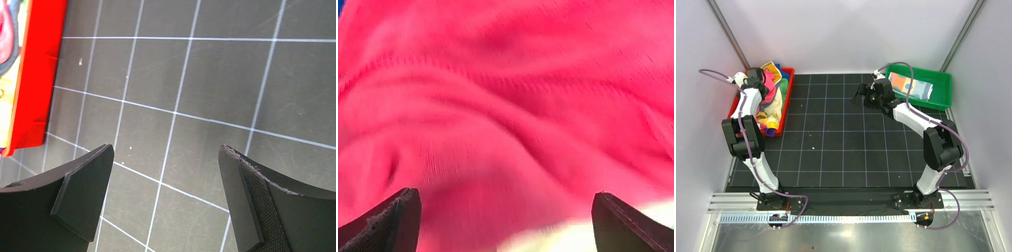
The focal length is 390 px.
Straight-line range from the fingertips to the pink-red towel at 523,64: 0.09 m.
